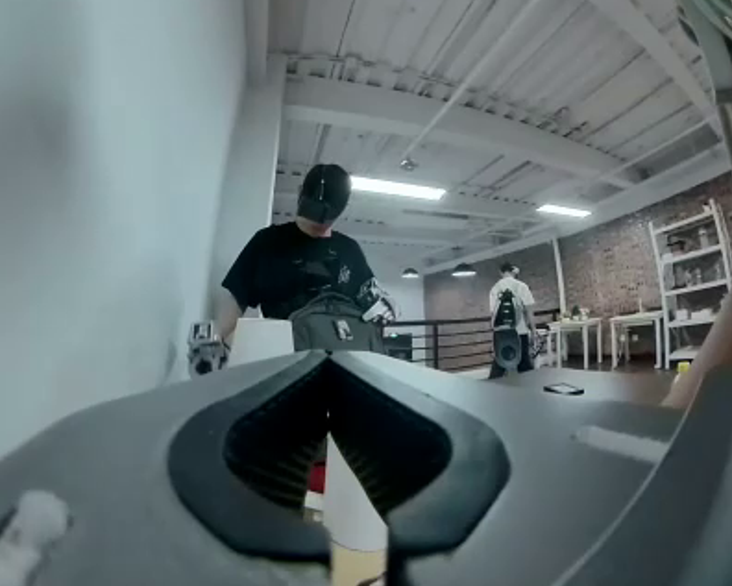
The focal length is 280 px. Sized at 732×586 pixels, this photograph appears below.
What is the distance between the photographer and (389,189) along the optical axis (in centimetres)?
288.9

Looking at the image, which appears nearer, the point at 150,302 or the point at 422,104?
the point at 150,302

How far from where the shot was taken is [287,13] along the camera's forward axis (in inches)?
47.33

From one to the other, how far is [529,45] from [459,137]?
1.002m

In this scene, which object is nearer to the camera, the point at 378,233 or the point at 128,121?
the point at 128,121

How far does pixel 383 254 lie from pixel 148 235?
516.8cm

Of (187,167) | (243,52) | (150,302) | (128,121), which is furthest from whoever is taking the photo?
(243,52)

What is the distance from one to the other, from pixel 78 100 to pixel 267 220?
125.3 centimetres

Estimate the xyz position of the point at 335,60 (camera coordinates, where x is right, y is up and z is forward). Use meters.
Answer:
(-0.181, 1.769, 1.653)

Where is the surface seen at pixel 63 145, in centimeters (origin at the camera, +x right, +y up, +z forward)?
(-40.8, 17.5, 20.9)

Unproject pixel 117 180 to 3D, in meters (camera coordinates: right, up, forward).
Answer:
(-0.465, 0.188, 0.369)

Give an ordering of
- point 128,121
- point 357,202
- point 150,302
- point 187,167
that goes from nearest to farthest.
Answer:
point 128,121 < point 150,302 < point 187,167 < point 357,202

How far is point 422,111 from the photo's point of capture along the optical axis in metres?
2.109

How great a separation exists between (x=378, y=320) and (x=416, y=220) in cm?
406.7

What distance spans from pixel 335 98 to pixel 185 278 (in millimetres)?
1863

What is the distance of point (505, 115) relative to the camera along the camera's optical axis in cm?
242.4

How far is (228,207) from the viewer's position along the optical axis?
1.330m

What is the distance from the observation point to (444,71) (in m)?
1.839

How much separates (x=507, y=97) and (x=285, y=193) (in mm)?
3093

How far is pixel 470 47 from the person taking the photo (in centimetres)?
157.7

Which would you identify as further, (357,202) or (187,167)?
(357,202)

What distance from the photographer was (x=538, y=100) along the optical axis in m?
2.164

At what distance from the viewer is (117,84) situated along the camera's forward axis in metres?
0.273
